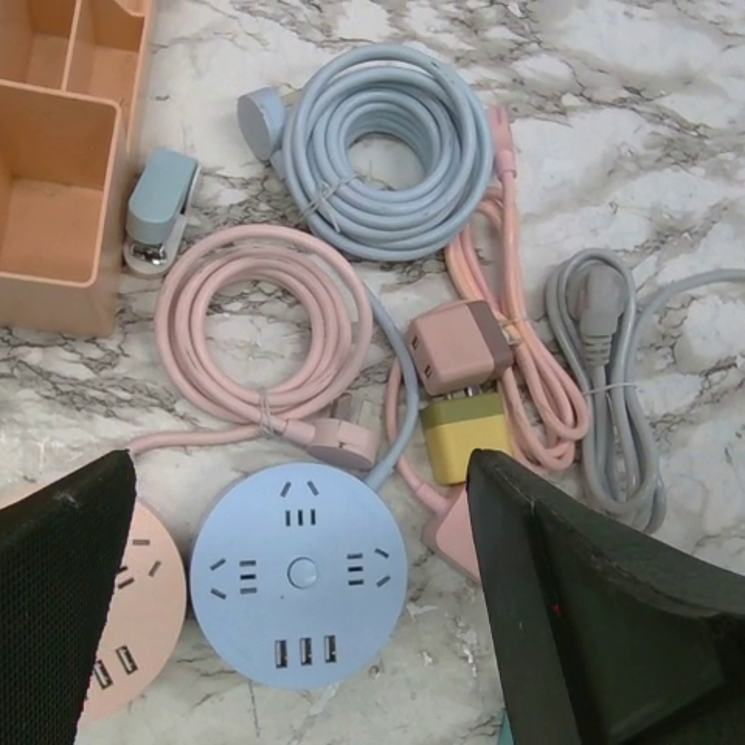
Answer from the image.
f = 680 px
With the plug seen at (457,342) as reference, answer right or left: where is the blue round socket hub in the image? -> left
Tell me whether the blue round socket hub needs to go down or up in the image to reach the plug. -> up
